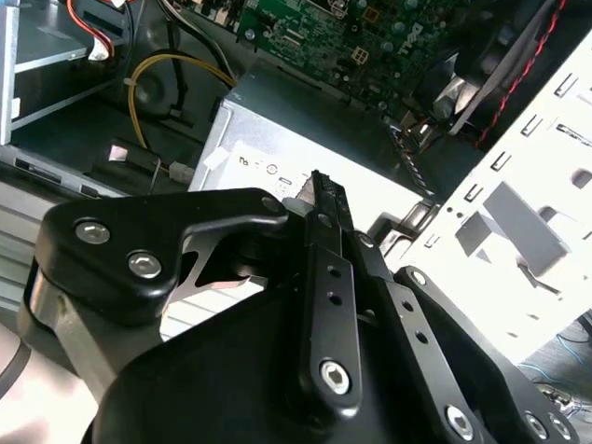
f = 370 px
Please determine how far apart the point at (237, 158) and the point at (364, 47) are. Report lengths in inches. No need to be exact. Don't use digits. seven inches
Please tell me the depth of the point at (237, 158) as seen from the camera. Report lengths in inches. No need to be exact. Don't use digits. eight inches
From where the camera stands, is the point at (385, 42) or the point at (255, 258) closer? the point at (255, 258)
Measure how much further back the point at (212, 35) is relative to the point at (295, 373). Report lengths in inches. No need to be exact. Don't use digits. ten inches
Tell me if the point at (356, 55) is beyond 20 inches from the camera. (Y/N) N
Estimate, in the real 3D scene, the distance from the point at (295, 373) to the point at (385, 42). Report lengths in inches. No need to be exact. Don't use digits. twelve inches
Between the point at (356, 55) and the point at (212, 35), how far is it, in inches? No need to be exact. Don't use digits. five inches
